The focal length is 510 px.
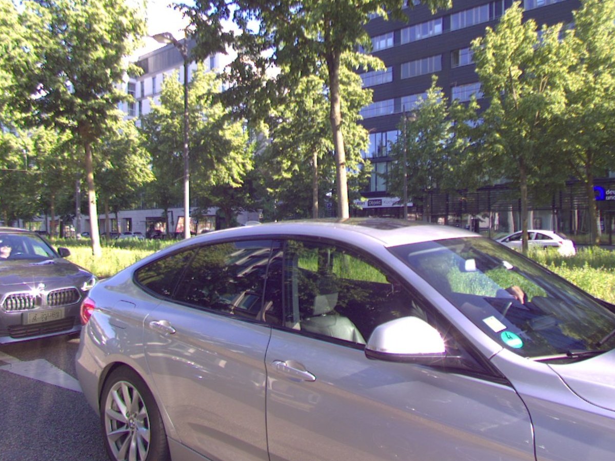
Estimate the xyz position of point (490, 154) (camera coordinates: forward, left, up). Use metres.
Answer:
(18.29, -6.52, 2.64)

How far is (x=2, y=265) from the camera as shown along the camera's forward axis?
20.5ft

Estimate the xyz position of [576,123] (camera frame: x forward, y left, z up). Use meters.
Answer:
(18.76, -9.80, 3.82)

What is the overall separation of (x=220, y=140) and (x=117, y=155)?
1082 centimetres

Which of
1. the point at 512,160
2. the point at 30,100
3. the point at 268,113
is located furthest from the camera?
the point at 512,160

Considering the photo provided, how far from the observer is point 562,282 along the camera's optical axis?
2.73 m

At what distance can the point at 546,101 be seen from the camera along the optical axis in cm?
1762

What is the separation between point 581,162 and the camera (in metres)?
30.8

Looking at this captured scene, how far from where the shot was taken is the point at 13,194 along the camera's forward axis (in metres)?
49.7

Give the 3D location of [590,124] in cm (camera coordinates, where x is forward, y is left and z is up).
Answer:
(1730, -952, 346)

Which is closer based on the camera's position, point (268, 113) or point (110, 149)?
point (268, 113)

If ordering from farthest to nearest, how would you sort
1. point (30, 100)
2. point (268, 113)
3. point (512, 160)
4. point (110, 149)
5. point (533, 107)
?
1. point (110, 149)
2. point (512, 160)
3. point (533, 107)
4. point (30, 100)
5. point (268, 113)

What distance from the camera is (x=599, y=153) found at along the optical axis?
85.5 feet

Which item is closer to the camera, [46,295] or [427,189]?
[46,295]

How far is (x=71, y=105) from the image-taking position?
15.4m

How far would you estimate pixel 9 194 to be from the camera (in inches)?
1940

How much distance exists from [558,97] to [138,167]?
29.3m

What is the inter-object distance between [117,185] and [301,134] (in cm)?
1869

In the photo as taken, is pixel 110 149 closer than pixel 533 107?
No

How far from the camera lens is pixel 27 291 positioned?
5621 mm

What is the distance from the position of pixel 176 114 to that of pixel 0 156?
12.7 meters

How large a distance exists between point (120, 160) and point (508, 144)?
2792 cm

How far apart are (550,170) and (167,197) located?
119ft
